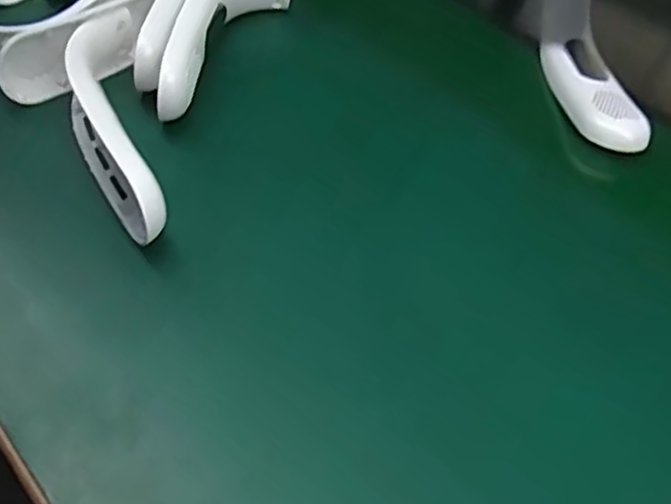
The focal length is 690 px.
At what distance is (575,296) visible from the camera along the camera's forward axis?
572mm

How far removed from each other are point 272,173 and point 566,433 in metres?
0.299

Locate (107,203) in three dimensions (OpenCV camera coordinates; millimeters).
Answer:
(-141, -29, 415)

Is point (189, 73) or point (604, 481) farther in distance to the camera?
point (604, 481)

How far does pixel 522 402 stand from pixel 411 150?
0.212 metres

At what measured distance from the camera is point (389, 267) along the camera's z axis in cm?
54.9

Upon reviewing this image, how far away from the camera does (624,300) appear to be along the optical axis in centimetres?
56.9

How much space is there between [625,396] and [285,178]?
305 mm

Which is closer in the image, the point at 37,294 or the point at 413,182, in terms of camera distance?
the point at 37,294

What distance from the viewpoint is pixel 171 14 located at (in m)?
0.474

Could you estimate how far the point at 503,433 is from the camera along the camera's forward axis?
56.7cm

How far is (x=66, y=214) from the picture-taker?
41.6cm

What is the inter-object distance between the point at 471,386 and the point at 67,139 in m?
0.356

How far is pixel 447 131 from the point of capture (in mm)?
567

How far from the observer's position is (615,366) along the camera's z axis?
569mm

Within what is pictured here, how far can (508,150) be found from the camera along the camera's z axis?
1.879 ft

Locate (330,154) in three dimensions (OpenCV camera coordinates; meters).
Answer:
(-0.004, -0.073, 0.518)

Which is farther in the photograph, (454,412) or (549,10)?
(549,10)

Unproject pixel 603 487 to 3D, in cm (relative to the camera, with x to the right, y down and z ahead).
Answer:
(19.4, 17.1, 56.0)

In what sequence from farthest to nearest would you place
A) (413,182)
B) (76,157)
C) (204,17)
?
(413,182) → (204,17) → (76,157)

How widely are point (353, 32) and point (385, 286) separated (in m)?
0.233

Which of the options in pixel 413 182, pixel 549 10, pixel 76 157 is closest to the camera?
pixel 76 157

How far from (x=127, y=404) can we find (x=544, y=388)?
349 millimetres
